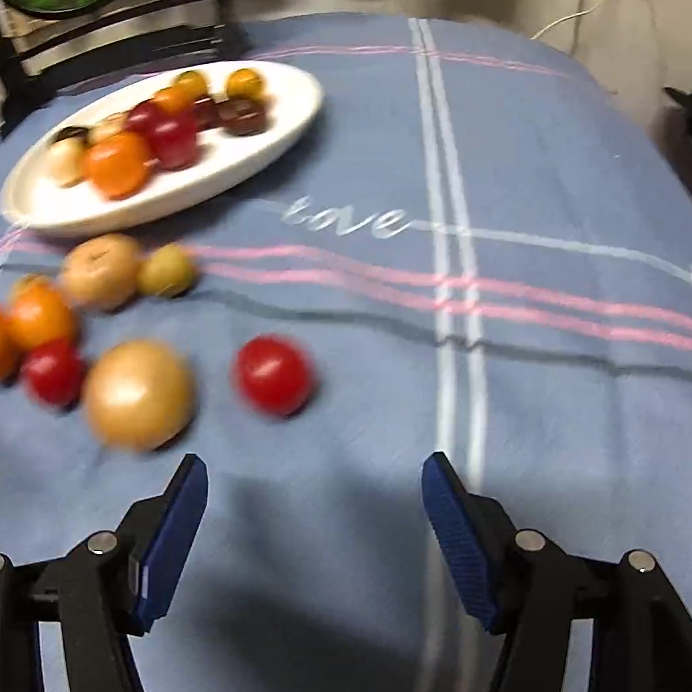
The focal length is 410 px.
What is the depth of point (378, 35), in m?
0.372
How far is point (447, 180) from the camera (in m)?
0.222
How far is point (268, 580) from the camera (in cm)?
12.6
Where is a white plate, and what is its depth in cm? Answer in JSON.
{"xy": [31, 202], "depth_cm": 24.2}
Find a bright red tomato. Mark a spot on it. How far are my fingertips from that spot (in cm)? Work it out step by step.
Where the fingertips would meet: pixel (320, 469), depth ≈ 12.9 cm
Bright red tomato: pixel (272, 376), depth ≈ 14.5 cm
Forward = object depth - fingertip depth = 14.5 - 12.9 = 1.6 cm
Right of the fingertips ≈ -1.7 cm
Down from the fingertips ≈ -2.9 cm
Straight-line distance = √(forward² + right² + down²) = √(1.6² + (-1.7)² + (-2.9)²) = 3.7 cm
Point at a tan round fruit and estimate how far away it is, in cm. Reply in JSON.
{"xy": [139, 394], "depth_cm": 14.1}
